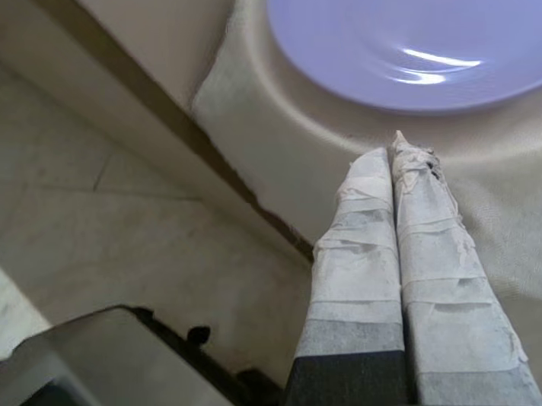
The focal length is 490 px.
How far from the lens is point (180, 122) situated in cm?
35.1

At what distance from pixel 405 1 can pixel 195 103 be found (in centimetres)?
15.4

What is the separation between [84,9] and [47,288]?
32.33 inches

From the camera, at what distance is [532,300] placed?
8.00 inches

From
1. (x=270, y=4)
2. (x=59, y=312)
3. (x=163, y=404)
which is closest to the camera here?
(x=270, y=4)

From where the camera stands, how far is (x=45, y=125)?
121.3cm

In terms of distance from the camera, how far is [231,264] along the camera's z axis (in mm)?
849

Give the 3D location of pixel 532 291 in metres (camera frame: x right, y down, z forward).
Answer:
(0.115, 0.039, 0.202)

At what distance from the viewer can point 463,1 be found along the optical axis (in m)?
0.244

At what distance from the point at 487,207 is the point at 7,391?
0.560 meters

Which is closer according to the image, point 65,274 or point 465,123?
point 465,123

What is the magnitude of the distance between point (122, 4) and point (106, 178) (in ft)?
2.663

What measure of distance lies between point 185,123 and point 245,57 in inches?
3.30

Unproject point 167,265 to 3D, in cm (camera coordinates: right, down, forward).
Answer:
(-17.4, 10.9, 90.1)

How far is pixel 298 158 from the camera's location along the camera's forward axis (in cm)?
27.4

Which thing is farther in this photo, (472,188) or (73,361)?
(73,361)

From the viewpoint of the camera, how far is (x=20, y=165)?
1183mm

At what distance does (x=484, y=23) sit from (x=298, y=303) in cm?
59.4

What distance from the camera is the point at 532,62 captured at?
0.672 feet

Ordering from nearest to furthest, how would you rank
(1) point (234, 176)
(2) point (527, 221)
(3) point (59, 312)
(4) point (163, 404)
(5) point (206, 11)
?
(2) point (527, 221), (5) point (206, 11), (1) point (234, 176), (4) point (163, 404), (3) point (59, 312)

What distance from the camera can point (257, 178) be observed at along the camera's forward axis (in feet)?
1.176

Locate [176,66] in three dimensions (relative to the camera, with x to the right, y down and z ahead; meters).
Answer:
(-0.059, -0.088, 0.327)

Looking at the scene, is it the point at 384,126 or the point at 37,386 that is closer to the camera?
the point at 384,126
